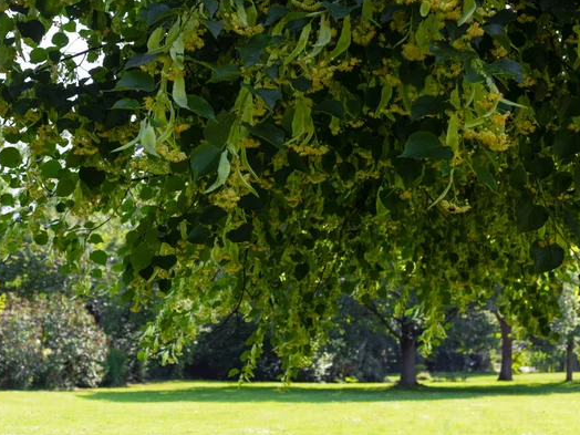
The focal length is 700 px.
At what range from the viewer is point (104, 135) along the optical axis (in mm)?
2635

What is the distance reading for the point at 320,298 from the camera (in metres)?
4.46

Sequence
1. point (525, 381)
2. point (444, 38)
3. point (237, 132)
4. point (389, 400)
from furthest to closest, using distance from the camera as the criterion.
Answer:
point (525, 381), point (389, 400), point (444, 38), point (237, 132)

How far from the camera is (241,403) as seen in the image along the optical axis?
1838 cm

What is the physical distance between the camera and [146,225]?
2753 mm

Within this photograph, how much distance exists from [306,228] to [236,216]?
1.42m

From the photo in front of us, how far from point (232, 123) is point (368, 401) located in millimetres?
18458

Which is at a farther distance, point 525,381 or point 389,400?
point 525,381

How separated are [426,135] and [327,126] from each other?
3.92 feet

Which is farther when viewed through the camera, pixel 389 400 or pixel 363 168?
pixel 389 400

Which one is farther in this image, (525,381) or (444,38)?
(525,381)

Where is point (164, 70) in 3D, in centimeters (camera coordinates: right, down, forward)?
(-27, -32, 152)

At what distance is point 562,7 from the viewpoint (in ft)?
7.17

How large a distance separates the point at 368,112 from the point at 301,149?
1.90ft

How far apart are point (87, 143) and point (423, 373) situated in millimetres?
39817

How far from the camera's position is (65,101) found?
8.65ft

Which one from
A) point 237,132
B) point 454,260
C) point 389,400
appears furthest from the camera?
point 389,400

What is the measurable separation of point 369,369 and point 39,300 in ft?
47.8

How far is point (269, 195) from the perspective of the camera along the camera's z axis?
2638 mm

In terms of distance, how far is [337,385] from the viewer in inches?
1058

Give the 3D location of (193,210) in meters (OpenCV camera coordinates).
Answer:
(-0.38, -0.03, 2.72)

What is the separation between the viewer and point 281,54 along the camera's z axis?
1776 millimetres

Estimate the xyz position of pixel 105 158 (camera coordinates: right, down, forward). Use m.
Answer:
(-0.71, -0.23, 2.68)
